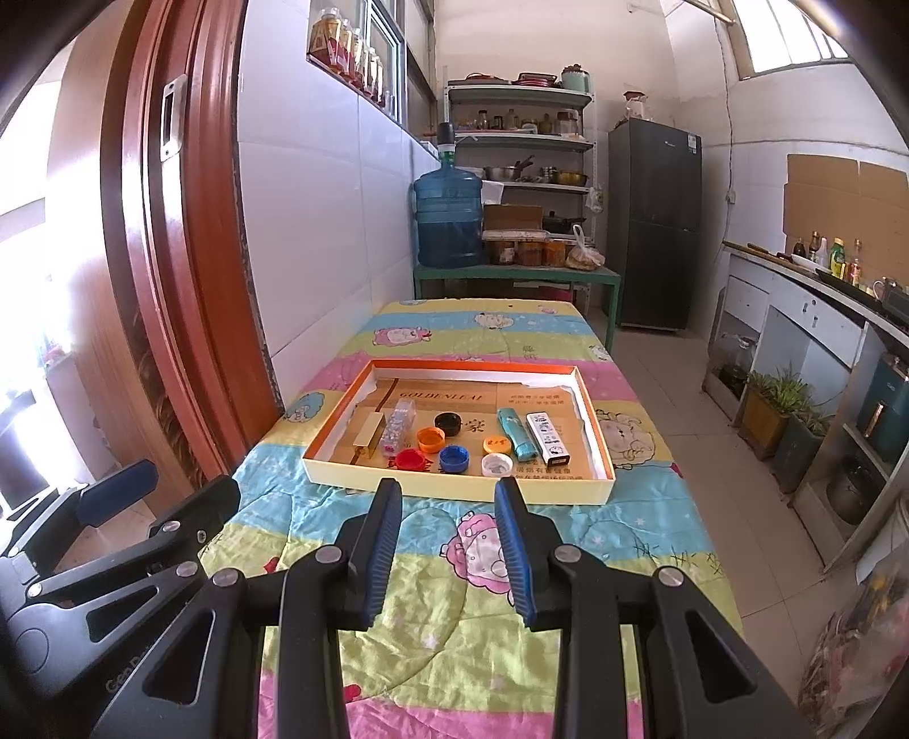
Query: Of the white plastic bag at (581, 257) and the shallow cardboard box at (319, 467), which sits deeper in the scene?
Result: The white plastic bag.
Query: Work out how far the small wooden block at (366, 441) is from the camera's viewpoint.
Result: 36.6 cm.
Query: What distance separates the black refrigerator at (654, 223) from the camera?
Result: 178.0 cm.
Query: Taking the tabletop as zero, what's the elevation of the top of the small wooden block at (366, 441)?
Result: 2.1 cm.
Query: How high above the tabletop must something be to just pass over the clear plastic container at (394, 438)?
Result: 2.6 cm.
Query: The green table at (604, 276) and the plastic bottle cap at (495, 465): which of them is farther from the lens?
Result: The green table.
